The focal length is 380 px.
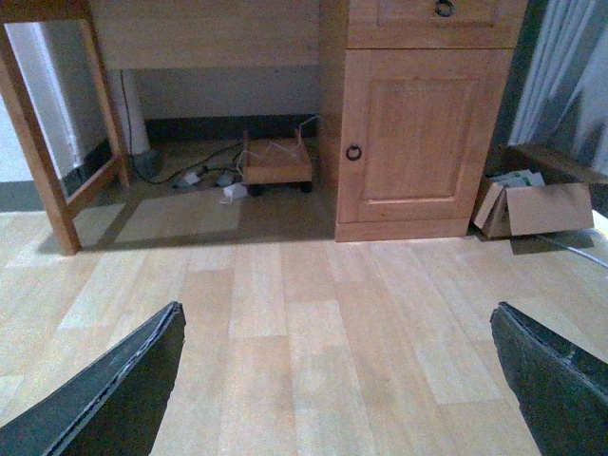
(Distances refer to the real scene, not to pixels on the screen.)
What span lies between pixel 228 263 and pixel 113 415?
1.00 m

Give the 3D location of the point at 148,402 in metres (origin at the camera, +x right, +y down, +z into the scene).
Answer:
(-0.034, 0.037, 0.082)

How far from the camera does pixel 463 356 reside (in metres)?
0.77

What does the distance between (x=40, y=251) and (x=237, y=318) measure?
0.69m

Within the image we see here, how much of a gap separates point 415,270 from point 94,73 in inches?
47.83

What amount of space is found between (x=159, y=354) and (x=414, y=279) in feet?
3.16

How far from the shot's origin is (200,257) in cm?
108.3

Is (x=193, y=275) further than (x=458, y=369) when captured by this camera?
Yes

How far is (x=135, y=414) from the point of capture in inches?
3.04

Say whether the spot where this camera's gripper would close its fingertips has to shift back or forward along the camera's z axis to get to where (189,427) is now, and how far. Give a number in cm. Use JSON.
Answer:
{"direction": "forward", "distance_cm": 53.9}

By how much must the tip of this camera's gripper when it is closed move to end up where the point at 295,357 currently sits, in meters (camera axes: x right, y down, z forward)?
(-0.025, 0.234, 0.673)

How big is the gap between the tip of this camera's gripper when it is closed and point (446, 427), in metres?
0.66

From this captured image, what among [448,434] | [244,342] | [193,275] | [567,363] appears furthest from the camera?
[193,275]

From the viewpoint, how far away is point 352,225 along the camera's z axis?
1.10 meters

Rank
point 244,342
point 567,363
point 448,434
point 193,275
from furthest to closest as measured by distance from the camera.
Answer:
point 193,275 → point 244,342 → point 448,434 → point 567,363

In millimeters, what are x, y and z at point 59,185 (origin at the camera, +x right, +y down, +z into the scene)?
(-682, -131, 1045)

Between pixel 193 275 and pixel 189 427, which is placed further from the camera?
pixel 193 275

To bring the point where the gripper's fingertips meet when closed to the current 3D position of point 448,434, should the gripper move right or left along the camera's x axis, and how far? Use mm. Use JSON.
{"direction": "right", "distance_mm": 233}

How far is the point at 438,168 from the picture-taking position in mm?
1028

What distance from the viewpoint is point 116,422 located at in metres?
0.07

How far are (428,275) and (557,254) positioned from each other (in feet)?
1.33

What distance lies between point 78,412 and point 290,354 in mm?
751

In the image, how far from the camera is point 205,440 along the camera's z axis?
0.62 m

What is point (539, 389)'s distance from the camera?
0.08 meters

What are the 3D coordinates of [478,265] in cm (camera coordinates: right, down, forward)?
(47.8, 9.0, 103.4)

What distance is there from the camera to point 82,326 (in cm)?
84.9

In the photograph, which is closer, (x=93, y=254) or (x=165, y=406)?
(x=165, y=406)
